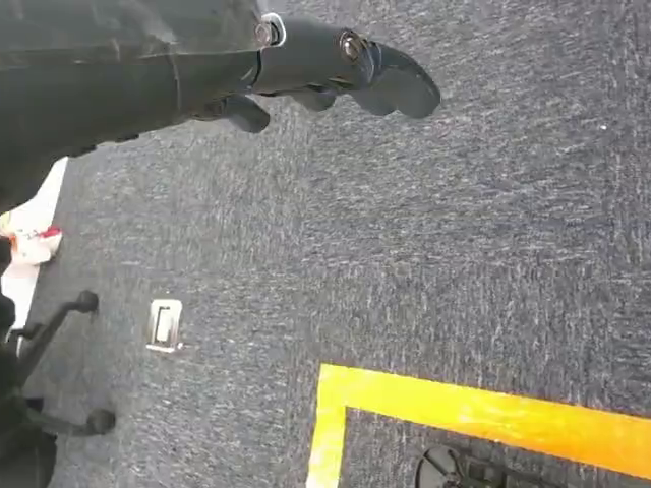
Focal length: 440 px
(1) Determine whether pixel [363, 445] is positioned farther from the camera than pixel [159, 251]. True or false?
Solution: false
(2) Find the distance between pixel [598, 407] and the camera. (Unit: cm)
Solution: 46 cm
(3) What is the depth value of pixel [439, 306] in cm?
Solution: 58 cm
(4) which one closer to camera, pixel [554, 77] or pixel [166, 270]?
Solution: pixel [554, 77]
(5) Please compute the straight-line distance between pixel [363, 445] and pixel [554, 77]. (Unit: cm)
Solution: 56 cm
